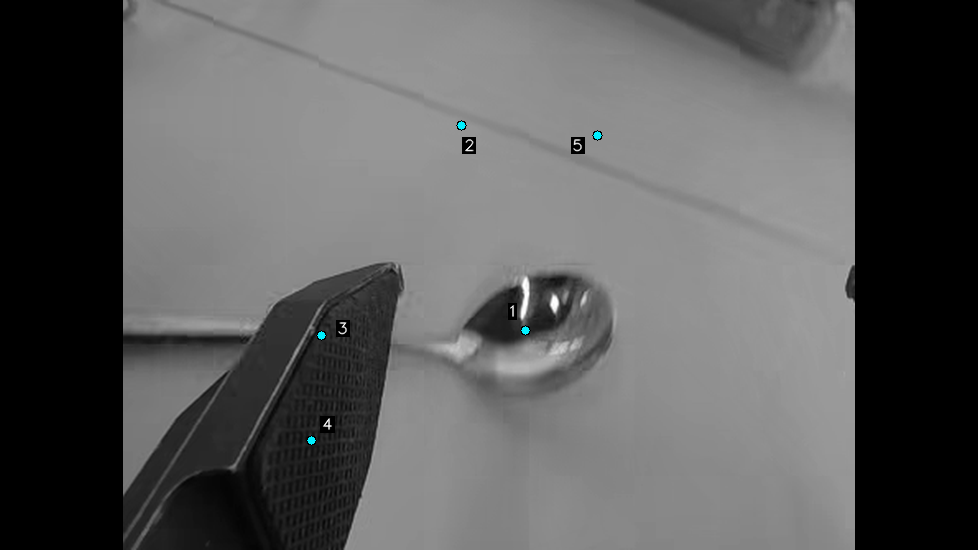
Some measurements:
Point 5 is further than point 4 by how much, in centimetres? 23.5
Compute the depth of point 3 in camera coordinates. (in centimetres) 7.5
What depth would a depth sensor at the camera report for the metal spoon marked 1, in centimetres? 20.2
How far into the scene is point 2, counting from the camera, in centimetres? 27.4
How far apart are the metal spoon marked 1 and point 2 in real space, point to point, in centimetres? 11.0
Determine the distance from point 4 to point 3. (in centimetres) 1.2
